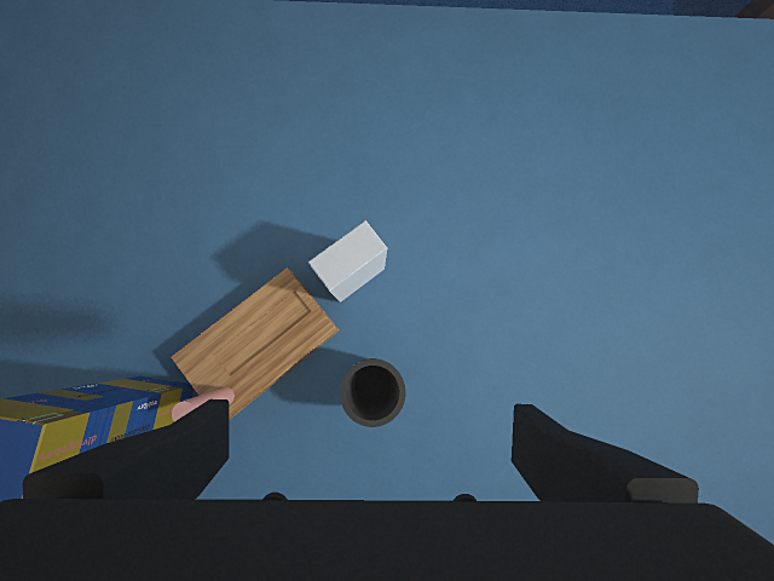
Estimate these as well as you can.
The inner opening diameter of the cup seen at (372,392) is 0.04 metres.
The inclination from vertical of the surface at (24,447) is 90 degrees.
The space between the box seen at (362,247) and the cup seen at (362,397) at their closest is 0.05 metres.
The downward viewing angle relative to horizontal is 82 degrees.
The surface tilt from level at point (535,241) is 0 degrees.
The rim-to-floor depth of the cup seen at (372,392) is 0.05 metres.
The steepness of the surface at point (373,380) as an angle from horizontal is 0 degrees.
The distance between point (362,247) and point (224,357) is 0.16 metres.
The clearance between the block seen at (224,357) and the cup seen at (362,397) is 0.03 metres.
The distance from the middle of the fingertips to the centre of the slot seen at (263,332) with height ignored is 0.10 metres.
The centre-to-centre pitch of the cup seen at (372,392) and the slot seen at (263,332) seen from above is 0.10 metres.
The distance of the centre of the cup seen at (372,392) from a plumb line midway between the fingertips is 0.01 metres.
